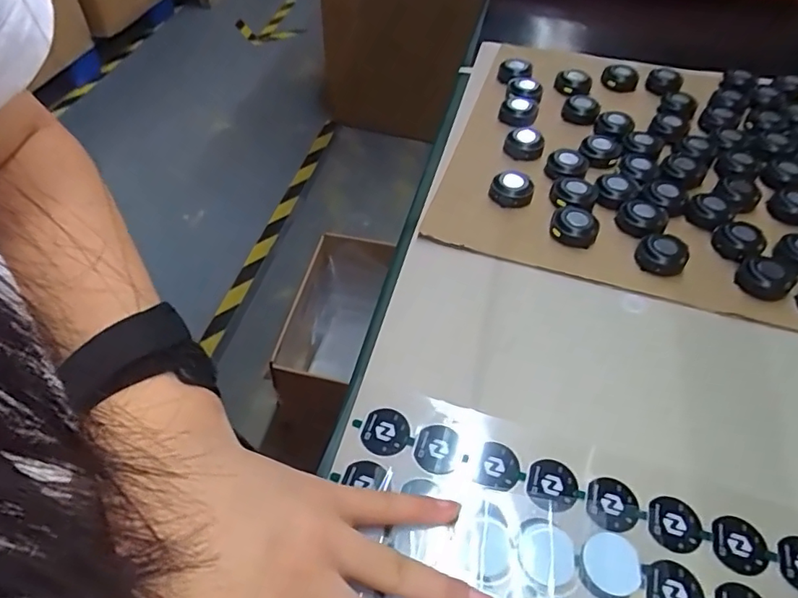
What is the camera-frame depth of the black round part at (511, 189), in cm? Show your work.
Opposite edges: (488, 190), (534, 190)
Real span parallel to the image plane: about 3.2 cm
Span in the image = 534 - 488 = 46 px
Focal length: about 540 px
Distance = focal length * real span / span in the image = 540 * 3.2 / 46 = 37.6 cm
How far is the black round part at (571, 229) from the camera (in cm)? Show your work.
Opposite edges: (549, 227), (599, 227)
Real span parallel to the image plane: about 3.3 cm
Span in the image = 599 - 549 = 50 px
Distance = focal length * real span / span in the image = 540 * 3.3 / 50 = 35.6 cm
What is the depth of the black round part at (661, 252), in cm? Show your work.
Opposite edges: (634, 255), (689, 255)
Real span parallel to the image plane: about 3.5 cm
Span in the image = 689 - 634 = 55 px
Distance = focal length * real span / span in the image = 540 * 3.5 / 55 = 34.4 cm
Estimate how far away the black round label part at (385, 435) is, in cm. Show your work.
Opposite edges: (360, 434), (409, 434)
Real span parallel to the image plane: about 2.4 cm
Span in the image = 409 - 360 = 49 px
Distance = focal length * real span / span in the image = 540 * 2.4 / 49 = 26.4 cm
